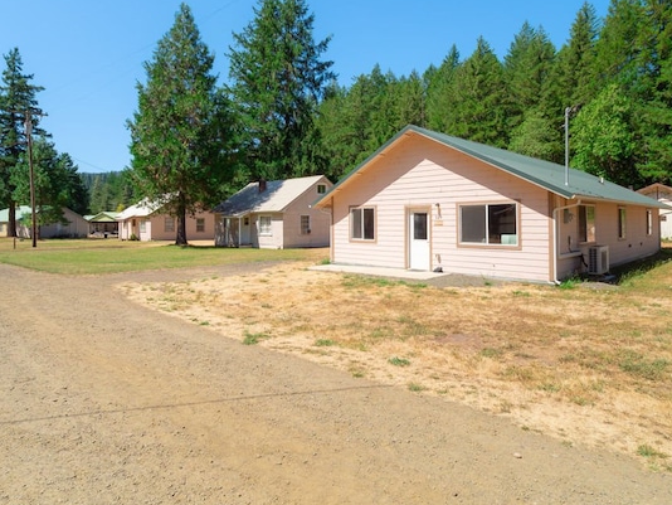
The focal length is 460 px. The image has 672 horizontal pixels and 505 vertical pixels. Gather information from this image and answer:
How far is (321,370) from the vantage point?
5.82m

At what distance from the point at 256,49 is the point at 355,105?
1473 centimetres

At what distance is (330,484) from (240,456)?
0.79m

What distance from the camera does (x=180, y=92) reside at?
35.3 metres

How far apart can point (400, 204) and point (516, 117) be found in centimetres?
3412

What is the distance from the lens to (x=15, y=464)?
10.9 feet

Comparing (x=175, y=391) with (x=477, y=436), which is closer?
(x=477, y=436)

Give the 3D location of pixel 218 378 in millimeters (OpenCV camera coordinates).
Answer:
(-1419, 1512, 5419)

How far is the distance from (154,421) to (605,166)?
1735 inches

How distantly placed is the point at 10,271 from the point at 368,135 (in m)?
46.4

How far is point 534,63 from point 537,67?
1143 millimetres

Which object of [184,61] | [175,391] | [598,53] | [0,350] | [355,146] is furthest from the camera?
[355,146]

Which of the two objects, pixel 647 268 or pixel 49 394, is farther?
pixel 647 268

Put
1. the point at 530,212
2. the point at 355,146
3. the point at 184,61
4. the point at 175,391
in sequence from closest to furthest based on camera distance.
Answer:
1. the point at 175,391
2. the point at 530,212
3. the point at 184,61
4. the point at 355,146

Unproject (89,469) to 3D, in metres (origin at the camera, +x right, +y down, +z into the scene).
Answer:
(-1.82, 1.60, 3.28)

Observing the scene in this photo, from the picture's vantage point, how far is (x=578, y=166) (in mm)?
39522

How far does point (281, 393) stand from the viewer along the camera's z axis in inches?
196

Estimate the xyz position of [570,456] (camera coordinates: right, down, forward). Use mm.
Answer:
(1868, 1627, 3748)

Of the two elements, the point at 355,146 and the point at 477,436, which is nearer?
the point at 477,436

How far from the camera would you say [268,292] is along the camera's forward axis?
12278 millimetres

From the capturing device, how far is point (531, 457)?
12.1 feet

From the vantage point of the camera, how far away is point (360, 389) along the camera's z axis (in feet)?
17.0

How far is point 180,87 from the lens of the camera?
1388 inches
